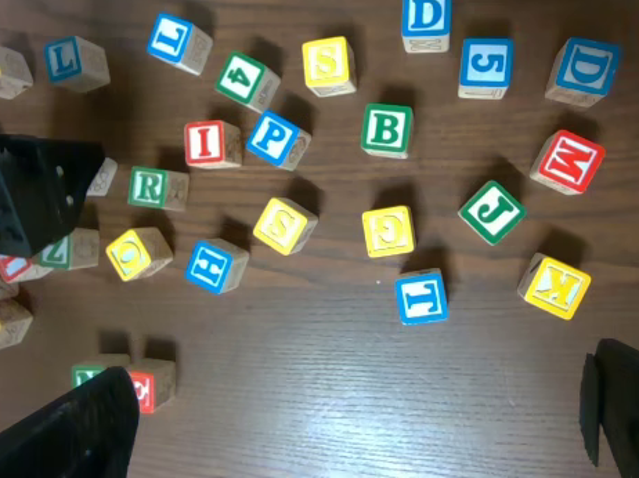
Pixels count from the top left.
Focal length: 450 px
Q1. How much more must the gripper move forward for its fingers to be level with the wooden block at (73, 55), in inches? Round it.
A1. 11 inches

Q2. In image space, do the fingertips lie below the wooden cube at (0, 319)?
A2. yes

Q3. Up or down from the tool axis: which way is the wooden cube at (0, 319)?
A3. down

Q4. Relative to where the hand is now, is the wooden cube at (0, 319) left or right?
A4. left

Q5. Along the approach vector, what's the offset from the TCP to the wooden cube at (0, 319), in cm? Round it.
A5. 22 centimetres

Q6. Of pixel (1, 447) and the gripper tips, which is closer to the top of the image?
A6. the gripper tips

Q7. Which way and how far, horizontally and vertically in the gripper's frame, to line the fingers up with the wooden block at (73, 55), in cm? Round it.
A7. left by 21 centimetres, then up by 5 centimetres

